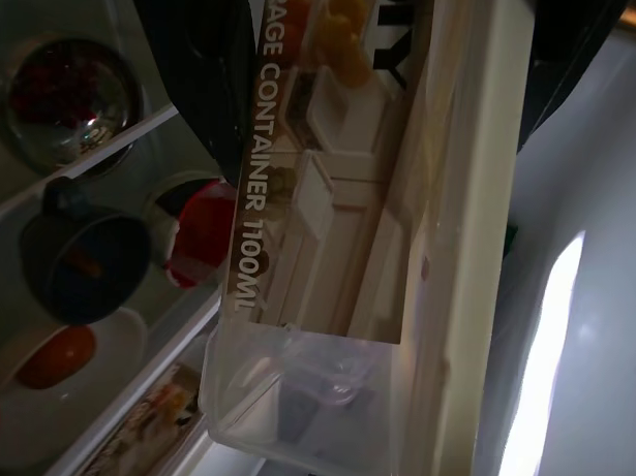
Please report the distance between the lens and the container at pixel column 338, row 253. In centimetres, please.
Approximately 9.3 centimetres.
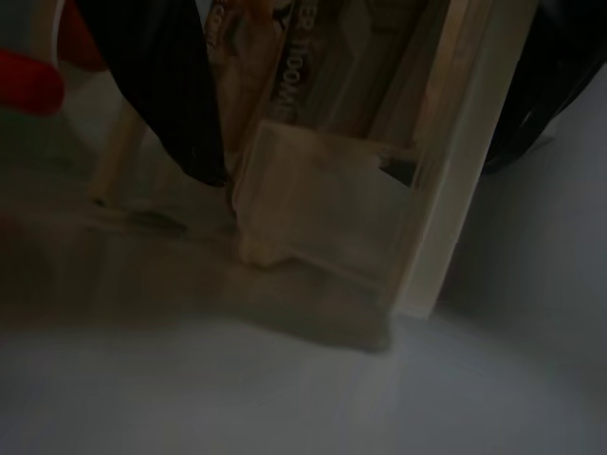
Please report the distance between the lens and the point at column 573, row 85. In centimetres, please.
Approximately 6.7 centimetres.
